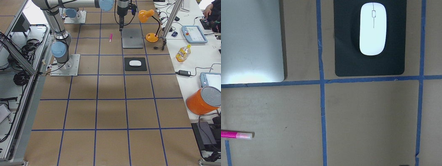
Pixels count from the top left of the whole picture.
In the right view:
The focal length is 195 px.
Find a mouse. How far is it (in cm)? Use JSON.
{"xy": [373, 28], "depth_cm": 42.7}
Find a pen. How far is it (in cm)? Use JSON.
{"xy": [225, 134], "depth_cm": 48.1}
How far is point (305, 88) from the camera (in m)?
0.47
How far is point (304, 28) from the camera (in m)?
0.45
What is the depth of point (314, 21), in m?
0.44
